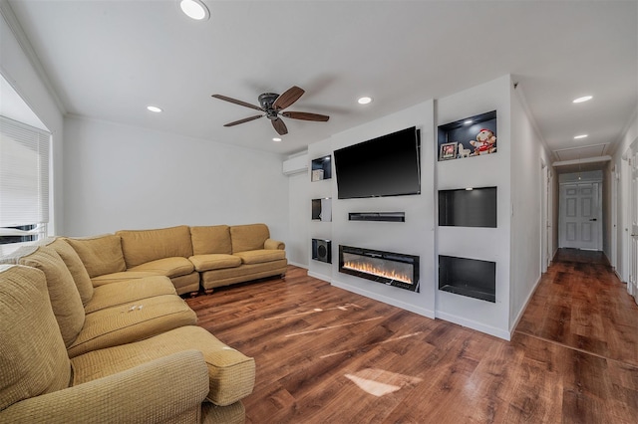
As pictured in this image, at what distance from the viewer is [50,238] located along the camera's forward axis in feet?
6.63

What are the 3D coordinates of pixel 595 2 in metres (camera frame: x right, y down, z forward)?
(1.69, -1.28, 1.48)

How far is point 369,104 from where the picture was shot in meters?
2.89

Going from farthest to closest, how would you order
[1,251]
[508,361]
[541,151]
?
[541,151]
[508,361]
[1,251]

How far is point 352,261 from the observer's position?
363cm

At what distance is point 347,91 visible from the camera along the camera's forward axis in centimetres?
258

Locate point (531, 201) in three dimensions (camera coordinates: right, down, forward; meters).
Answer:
(2.82, -0.14, 3.21)

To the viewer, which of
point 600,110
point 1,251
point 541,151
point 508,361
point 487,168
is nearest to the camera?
point 1,251

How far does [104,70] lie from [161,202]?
87.7 inches

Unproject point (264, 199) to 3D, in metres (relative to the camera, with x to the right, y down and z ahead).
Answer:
(-1.18, -0.27, 5.25)

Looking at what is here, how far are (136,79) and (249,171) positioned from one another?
2.72 metres

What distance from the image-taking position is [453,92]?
102 inches

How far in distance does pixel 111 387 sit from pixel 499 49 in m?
3.04

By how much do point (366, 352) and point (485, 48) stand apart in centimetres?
264

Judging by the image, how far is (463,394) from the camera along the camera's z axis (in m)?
1.59

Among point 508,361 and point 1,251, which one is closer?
point 1,251

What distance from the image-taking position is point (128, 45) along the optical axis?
190 cm

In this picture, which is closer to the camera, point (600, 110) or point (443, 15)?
point (443, 15)

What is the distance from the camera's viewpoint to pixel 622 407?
148cm

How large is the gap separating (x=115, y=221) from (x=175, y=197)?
891 mm

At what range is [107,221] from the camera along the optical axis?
359cm

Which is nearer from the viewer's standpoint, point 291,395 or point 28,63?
point 291,395

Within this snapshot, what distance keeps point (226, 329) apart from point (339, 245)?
1.99 meters
